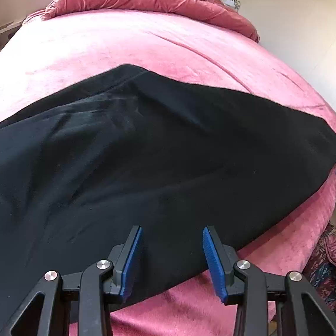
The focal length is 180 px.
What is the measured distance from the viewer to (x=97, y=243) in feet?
0.39

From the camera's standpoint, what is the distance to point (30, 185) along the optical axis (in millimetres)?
126

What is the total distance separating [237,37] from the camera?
2.917 feet

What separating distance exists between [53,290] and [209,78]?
1.239 ft

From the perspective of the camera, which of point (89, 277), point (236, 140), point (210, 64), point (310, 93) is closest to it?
point (89, 277)

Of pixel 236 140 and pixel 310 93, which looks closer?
pixel 236 140

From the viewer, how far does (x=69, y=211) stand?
127 mm

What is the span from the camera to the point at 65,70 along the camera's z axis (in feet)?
0.82

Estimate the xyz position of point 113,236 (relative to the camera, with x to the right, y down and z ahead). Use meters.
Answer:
(-0.041, 0.051, 0.124)

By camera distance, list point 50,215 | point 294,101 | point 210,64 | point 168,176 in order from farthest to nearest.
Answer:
point 294,101 → point 210,64 → point 168,176 → point 50,215

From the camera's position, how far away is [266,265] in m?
0.16

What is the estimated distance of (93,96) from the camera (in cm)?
19.6

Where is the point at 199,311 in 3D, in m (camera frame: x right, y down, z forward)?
(0.028, 0.126, 0.120)

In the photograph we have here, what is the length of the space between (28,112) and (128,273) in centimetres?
21.9

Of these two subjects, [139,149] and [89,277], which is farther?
[139,149]

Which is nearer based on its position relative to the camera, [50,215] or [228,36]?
[50,215]

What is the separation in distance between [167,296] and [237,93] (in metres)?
0.27

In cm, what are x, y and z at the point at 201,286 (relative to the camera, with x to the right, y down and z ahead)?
(2.9, 10.5, 13.3)

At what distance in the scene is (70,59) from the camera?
27.3cm

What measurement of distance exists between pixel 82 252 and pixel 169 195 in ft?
0.28

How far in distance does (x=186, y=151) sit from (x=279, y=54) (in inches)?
79.58

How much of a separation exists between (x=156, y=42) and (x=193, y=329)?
55.0 cm

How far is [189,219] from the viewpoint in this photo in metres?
0.15
